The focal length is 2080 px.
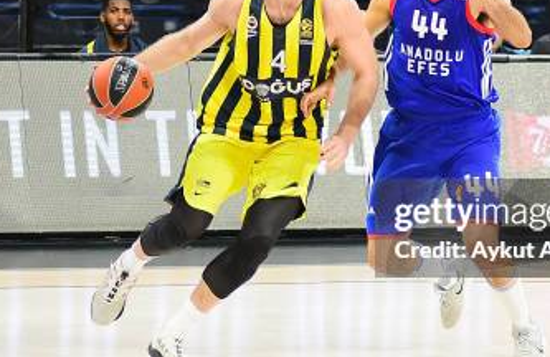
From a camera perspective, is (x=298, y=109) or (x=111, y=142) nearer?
(x=298, y=109)

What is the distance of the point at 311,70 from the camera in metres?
9.68

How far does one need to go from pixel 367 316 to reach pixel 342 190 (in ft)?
10.6

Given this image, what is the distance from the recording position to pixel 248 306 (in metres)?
11.8

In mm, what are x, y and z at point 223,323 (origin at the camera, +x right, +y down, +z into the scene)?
(-273, 769, 11122)

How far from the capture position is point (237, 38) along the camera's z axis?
9.67m

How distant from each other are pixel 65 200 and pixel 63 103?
26.3 inches

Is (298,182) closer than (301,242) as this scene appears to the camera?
Yes

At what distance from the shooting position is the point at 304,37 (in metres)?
9.63

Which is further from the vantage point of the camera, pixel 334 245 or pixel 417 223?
pixel 334 245

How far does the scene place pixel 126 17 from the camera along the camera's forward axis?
15.2m

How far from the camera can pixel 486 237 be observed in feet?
32.5

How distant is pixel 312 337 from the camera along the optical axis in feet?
35.0

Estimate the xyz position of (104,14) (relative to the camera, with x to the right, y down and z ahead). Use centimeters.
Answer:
(-125, -121, 1526)

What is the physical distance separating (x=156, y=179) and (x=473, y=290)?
2.66 metres

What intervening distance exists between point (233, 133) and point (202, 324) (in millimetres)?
1637

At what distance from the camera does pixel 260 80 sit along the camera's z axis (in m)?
9.64

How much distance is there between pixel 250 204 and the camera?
381 inches

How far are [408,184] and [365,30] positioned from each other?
0.91 meters

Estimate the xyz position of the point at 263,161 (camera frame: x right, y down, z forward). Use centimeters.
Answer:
(-5, -8, 974)

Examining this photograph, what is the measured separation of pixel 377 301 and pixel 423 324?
3.03 ft
